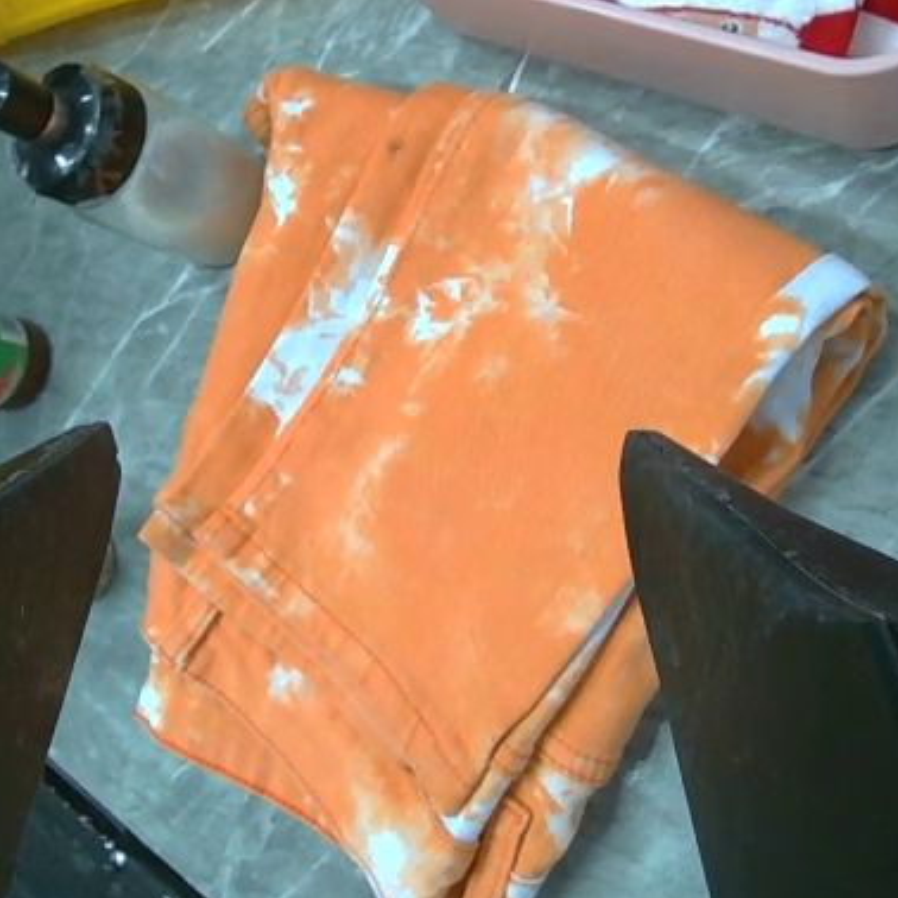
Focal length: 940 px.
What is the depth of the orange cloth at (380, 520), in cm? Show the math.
True size ≈ 28.7 cm
Edge pixels: (224, 772), (614, 147)
Size in the image = √((614 − 224)² + (772 − 147)²) = 737 px
Distance from the camera = focal length × true size / size in the image = 940 × 28.7 / 737 = 36.6 cm
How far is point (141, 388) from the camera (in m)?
0.48
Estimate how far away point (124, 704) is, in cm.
44.2
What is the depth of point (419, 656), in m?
0.34
